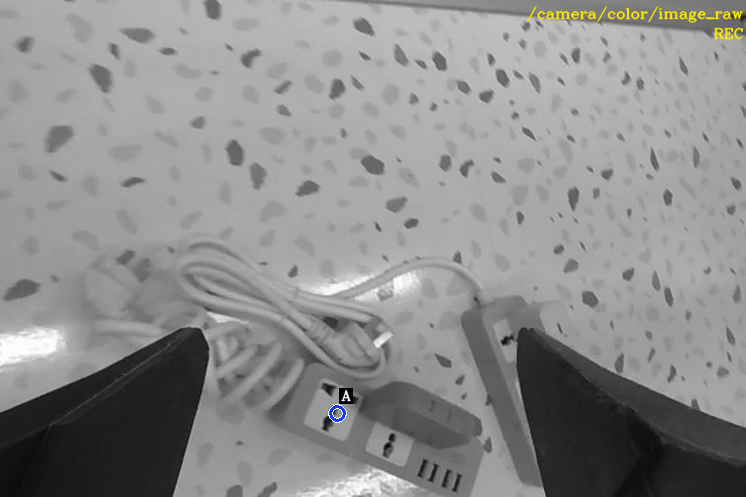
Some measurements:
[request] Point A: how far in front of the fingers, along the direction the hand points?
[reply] Approx. 81 millimetres
